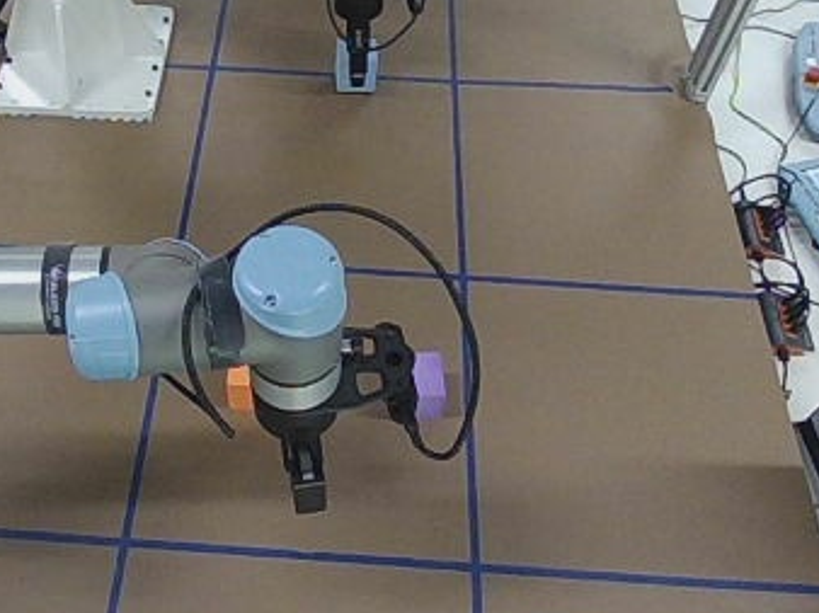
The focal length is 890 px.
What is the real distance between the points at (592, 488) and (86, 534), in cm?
59.4
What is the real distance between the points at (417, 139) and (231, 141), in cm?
28.9
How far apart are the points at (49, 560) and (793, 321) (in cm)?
105.2
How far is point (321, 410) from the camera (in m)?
0.723
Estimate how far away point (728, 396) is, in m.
1.125
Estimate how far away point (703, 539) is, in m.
1.024
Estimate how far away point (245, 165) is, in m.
1.351
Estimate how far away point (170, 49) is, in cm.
149.3
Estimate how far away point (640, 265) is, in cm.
125.0
